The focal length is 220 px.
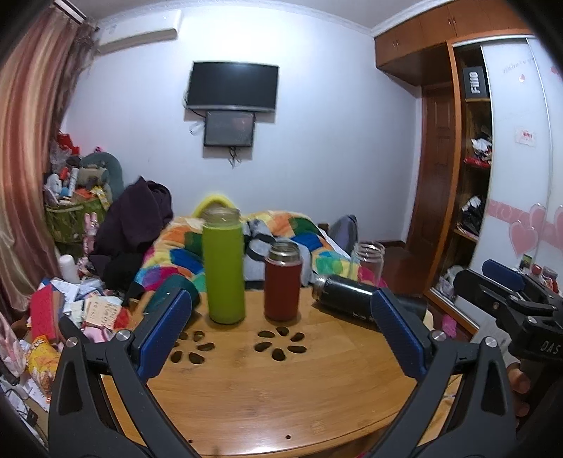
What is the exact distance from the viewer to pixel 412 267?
1948mm

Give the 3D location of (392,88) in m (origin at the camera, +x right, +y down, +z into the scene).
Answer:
(1.236, -1.546, 1.816)

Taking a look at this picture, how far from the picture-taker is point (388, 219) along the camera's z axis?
7.552 feet

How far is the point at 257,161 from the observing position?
1.76 m

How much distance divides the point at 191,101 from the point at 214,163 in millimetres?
576

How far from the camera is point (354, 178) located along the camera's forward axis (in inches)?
79.93

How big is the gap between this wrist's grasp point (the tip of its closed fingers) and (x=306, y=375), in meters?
0.18

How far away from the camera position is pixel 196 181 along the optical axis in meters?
1.68

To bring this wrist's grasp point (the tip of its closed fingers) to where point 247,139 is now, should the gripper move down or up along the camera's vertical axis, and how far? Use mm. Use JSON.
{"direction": "up", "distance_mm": 740}

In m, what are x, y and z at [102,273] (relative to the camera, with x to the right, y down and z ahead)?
(-0.731, 0.188, 0.641)

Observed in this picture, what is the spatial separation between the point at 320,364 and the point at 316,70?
2138 millimetres

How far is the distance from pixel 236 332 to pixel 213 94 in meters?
1.73

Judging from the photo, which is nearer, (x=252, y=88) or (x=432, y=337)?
(x=432, y=337)

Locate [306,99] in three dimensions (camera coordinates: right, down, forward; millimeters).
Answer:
(222, -1141, 1676)

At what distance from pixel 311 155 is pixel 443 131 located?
1530 mm

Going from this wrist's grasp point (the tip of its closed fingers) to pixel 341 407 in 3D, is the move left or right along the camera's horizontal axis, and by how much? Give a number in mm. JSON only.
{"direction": "right", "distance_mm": 67}

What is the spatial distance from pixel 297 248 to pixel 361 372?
0.684 ft

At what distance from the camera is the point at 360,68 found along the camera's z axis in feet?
5.47

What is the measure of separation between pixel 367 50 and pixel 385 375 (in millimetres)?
2646

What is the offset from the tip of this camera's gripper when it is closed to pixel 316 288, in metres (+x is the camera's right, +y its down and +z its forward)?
(0.062, 0.073, 0.243)

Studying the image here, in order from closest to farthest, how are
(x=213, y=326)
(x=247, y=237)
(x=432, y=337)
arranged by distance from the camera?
(x=432, y=337), (x=213, y=326), (x=247, y=237)

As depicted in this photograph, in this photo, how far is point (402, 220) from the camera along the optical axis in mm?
2369

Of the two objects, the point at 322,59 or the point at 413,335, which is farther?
the point at 322,59

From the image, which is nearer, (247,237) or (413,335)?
(413,335)

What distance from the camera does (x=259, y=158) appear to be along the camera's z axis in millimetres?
1756

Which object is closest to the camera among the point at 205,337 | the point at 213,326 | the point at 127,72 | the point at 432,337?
the point at 432,337

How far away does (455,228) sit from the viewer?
1.20 metres
